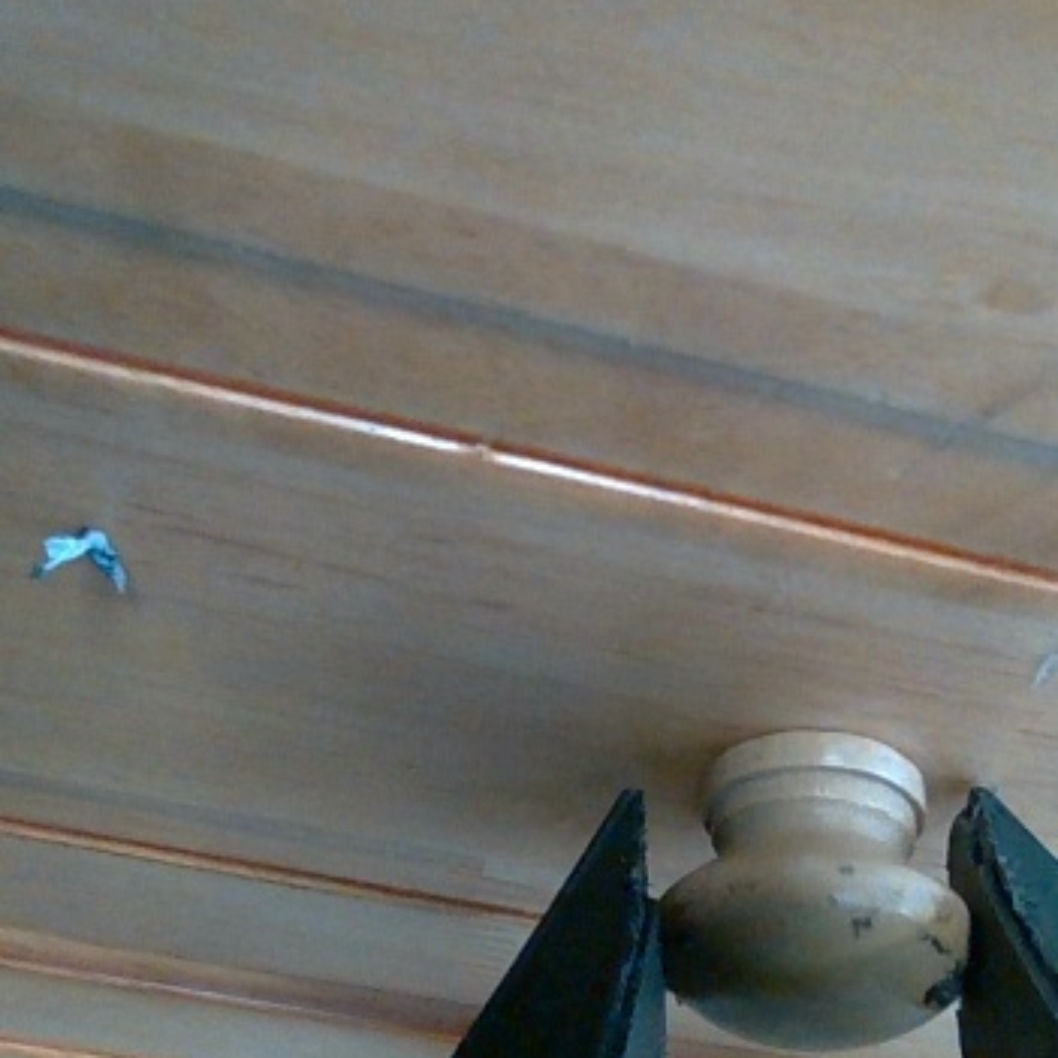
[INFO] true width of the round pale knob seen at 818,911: 2.0 centimeters
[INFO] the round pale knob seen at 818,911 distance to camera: 8.2 centimeters
